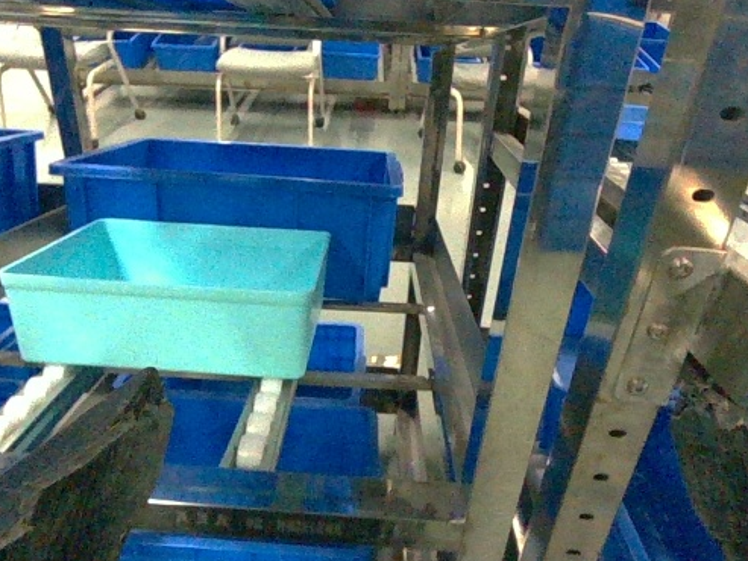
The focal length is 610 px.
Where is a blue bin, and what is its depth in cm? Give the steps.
Location: (348, 209)
Opposite edges: (67, 196), (393, 229)
Apparent size = √((393 − 67)² + (229 − 196)²) = 328 px
True size ≈ 45.8 cm
Depth = focal length × true size / apparent size = 610 × 45.8 / 328 = 85.2 cm
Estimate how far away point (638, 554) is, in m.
0.663
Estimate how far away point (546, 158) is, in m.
0.329
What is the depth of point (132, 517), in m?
0.090
